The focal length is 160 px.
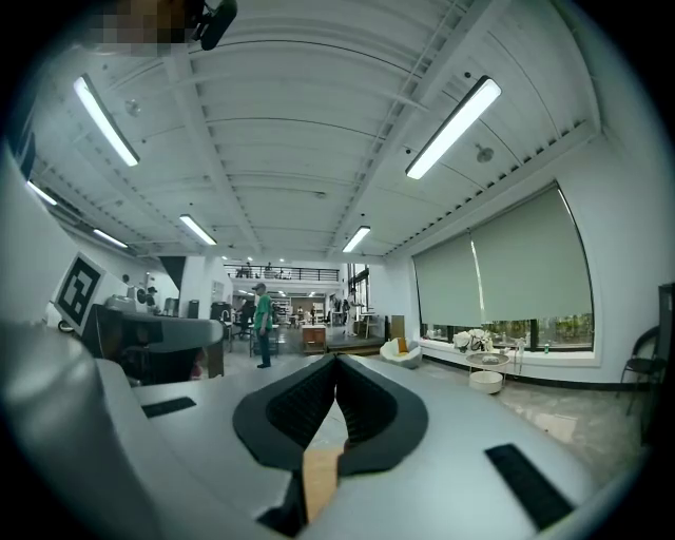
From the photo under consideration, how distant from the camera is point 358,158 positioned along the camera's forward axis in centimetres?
162.7

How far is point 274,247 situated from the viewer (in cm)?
425.2

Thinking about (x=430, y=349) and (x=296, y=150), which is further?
(x=430, y=349)

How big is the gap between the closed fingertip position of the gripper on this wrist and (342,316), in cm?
569.5

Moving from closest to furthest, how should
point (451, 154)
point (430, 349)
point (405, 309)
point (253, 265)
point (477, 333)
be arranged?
point (451, 154)
point (477, 333)
point (430, 349)
point (405, 309)
point (253, 265)

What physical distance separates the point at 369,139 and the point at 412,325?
3.98 metres

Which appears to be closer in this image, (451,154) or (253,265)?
(451,154)

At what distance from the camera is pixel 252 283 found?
5.26m

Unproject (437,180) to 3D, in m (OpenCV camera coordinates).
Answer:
(1.420, -1.348, 1.869)

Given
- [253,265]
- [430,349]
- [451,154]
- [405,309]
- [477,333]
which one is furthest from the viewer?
[253,265]

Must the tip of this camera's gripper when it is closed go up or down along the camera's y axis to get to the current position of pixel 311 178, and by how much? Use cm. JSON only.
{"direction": "up", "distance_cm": 134.7}

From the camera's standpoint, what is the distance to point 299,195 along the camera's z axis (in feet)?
7.44

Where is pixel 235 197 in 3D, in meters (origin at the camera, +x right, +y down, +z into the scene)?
(-1.610, -1.210, 2.099)

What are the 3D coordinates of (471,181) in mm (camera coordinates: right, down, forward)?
(2002, -1390, 1755)

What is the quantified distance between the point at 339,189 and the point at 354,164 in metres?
0.50

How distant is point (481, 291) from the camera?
2268 mm

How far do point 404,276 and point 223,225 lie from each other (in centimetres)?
462.0

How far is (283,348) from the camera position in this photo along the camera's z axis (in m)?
4.15

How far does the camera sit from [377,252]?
479.9 cm

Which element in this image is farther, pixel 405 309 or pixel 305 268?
pixel 305 268

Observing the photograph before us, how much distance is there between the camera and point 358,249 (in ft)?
14.91

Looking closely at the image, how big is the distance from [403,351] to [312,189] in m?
3.59

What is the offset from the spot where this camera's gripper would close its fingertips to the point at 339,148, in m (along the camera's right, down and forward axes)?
(0.016, -1.457, 1.381)

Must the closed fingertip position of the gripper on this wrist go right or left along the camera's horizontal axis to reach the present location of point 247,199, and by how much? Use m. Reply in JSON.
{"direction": "left", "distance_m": 1.472}

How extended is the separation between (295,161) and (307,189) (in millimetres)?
510

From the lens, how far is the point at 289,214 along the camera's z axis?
9.049ft

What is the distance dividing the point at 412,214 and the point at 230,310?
16.602 feet
